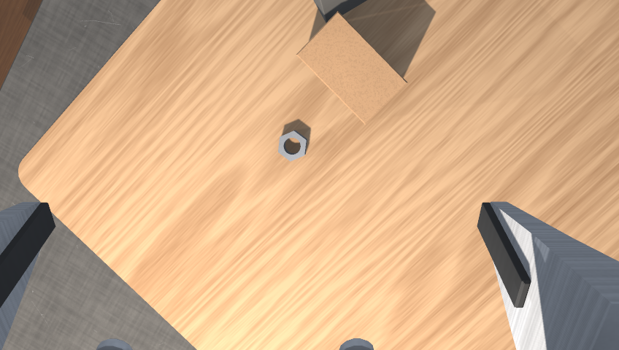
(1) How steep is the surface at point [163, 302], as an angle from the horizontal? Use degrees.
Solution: 0
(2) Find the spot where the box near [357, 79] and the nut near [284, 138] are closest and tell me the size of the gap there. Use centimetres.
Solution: 4
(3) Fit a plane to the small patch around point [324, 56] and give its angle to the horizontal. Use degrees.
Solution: 0
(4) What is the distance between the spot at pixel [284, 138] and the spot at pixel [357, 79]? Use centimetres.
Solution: 8
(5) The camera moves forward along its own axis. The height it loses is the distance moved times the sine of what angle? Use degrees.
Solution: 81
